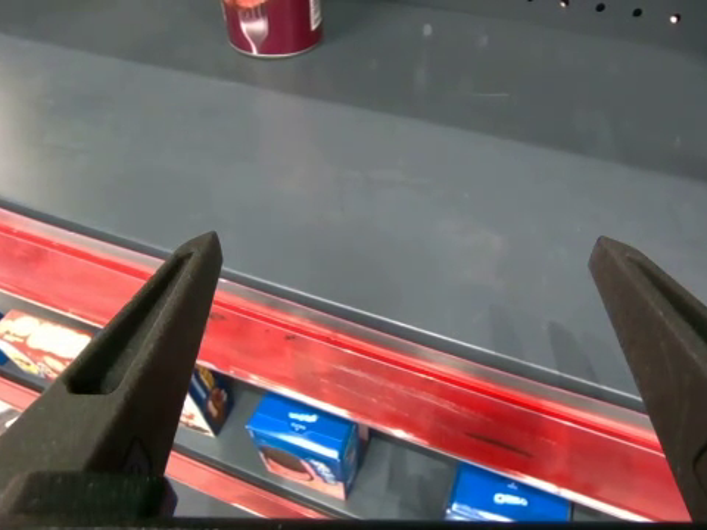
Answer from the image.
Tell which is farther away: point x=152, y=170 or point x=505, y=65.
point x=505, y=65

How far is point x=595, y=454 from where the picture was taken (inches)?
about 6.3 inches

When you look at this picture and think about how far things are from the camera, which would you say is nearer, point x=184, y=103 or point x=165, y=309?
point x=165, y=309

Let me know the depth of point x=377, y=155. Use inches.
about 9.5 inches

